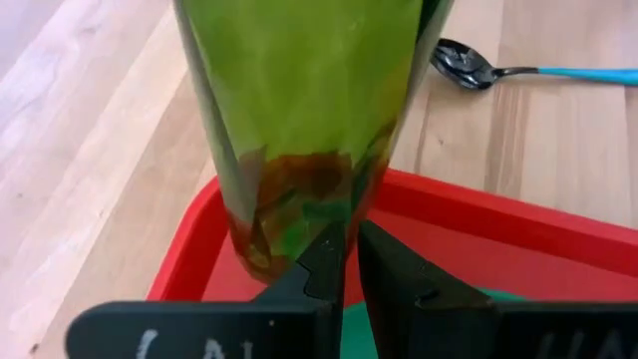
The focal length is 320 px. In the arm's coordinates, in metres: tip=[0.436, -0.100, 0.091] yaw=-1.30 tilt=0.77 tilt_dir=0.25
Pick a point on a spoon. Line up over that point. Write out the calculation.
Spoon: pixel (460, 63)
Spot straight below the gripper: (336, 276)
Offset right in the image ≈ 0.087 m
Offset up in the image ≈ 0.140 m
Image right, in the arm's axes = (cos(yaw), sin(yaw)) = (cos(-1.30), sin(-1.30)) = (0.267, -0.964)
Image up, in the arm's axes = (-sin(yaw), cos(yaw)) = (0.964, 0.267)
Move = offset right × image right + offset up × image up = 0.087 × (0.267, -0.964) + 0.140 × (0.964, 0.267) = (0.158, -0.046) m
Target = tip + move = (0.436, -0.100) + (0.158, -0.046) = (0.594, -0.146) m
Length of the move = √(0.158² + (-0.046)²) = 0.165 m
Lined up before the move (within 0.02 m)? 0.165 ≥ 0.02, so no
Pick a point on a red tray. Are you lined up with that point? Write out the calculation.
Red tray: pixel (530, 250)
Spot straight below the gripper: (336, 276)
Offset right in the image ≈ 0.115 m
Offset up in the image ≈ 0.014 m
Image right, in the arm's axes = (cos(yaw), sin(yaw)) = (cos(-1.30), sin(-1.30)) = (0.267, -0.964)
Image up, in the arm's axes = (-sin(yaw), cos(yaw)) = (0.964, 0.267)
Move = offset right × image right + offset up × image up = 0.115 × (0.267, -0.964) + 0.014 × (0.964, 0.267) = (0.044, -0.107) m
Target = tip + move = (0.436, -0.100) + (0.044, -0.107) = (0.480, -0.207) m
Length of the move = √(0.044² + (-0.107)²) = 0.116 m
Lined up (within 0.02 m)? 0.116 ≥ 0.02, so no
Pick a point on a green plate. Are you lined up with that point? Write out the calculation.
Green plate: pixel (357, 340)
Spot straight below the gripper: (336, 276)
Offset right in the image ≈ 0.007 m
Offset up in the image ≈ -0.033 m
Image right, in the arm's axes = (cos(yaw), sin(yaw)) = (cos(-1.30), sin(-1.30)) = (0.267, -0.964)
Image up, in the arm's axes = (-sin(yaw), cos(yaw)) = (0.964, 0.267)
Move = offset right × image right + offset up × image up = 0.007 × (0.267, -0.964) + (-0.033) × (0.964, 0.267) = (-0.030, -0.016) m
Target = tip + move = (0.436, -0.100) + (-0.030, -0.016) = (0.406, -0.116) m
Length of the move = √((-0.030)² + (-0.016)²) = 0.034 m
Lined up (within 0.02 m)? 0.034 ≥ 0.02, so no
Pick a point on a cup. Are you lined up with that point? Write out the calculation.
Cup: pixel (309, 66)
Spot straight below the gripper: (336, 276)
Offset right in the image ≈ -0.014 m
Offset up in the image ≈ 0.027 m
Image right, in the arm's axes = (cos(yaw), sin(yaw)) = (cos(-1.30), sin(-1.30)) = (0.267, -0.964)
Image up, in the arm's axes = (-sin(yaw), cos(yaw)) = (0.964, 0.267)
Move = offset right × image right + offset up × image up = -0.014 × (0.267, -0.964) + 0.027 × (0.964, 0.267) = (0.022, 0.021) m
Target = tip + move = (0.436, -0.100) + (0.022, 0.021) = (0.458, -0.079) m
Length of the move = √(0.022² + 0.021²) = 0.030 m
Lined up (within 0.02 m)? 0.030 ≥ 0.02, so no
